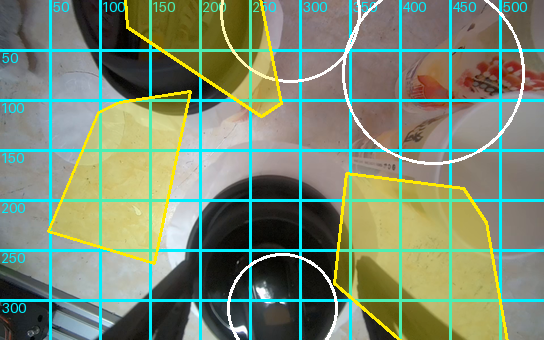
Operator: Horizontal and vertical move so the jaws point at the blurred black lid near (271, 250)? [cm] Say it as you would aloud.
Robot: Left: zero centimetres / up: two centimetres.
